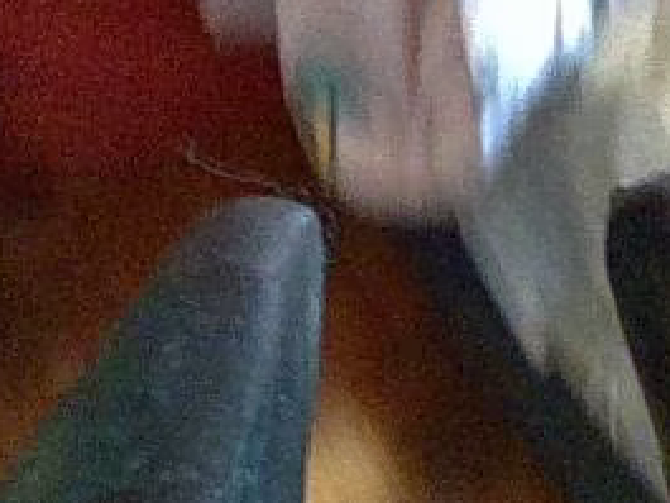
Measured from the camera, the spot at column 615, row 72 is 44.0 centimetres away.
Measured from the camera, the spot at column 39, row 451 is 6.6 centimetres away.
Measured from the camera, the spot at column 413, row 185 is 51.7 centimetres away.
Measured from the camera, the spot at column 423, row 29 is 46.6 centimetres away.
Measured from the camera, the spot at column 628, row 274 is 10.0 centimetres away.
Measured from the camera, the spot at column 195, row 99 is 88.2 centimetres away.
